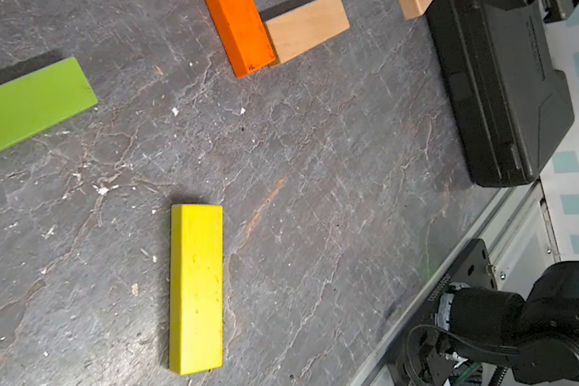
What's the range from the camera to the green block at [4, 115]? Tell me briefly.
I'd say 8.0 in.
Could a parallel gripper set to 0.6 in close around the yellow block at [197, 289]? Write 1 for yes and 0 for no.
0
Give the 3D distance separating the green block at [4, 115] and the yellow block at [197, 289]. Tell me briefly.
I get 5.1 in.
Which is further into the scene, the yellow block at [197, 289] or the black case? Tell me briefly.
The black case, I'd say.
